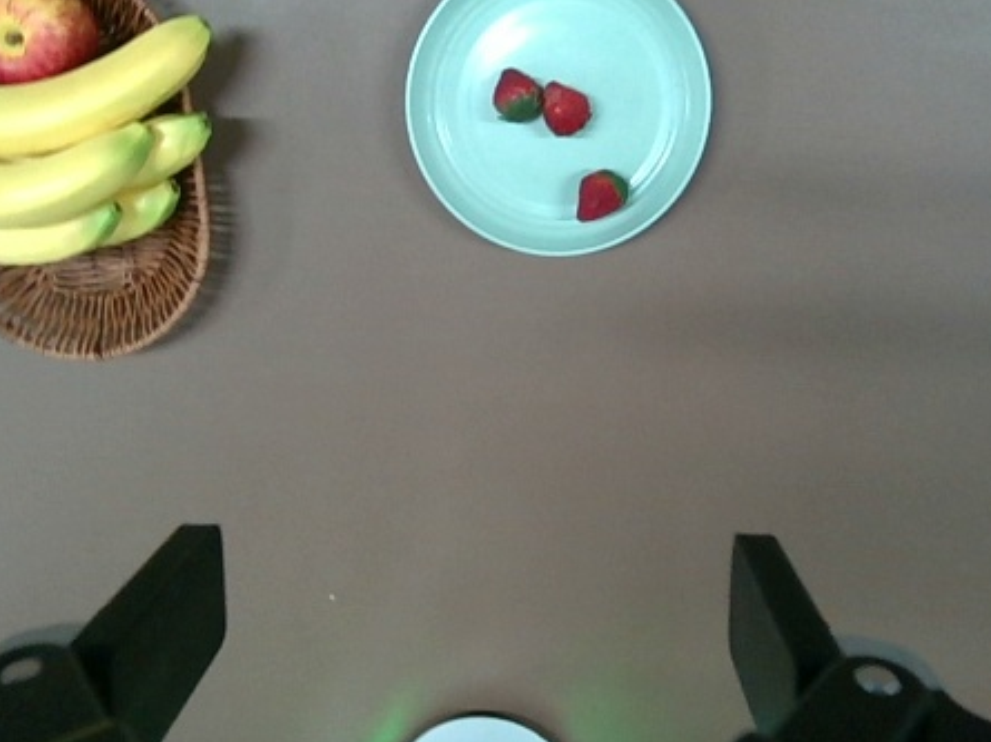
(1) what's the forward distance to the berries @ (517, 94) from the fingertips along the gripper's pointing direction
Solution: 40.1 cm
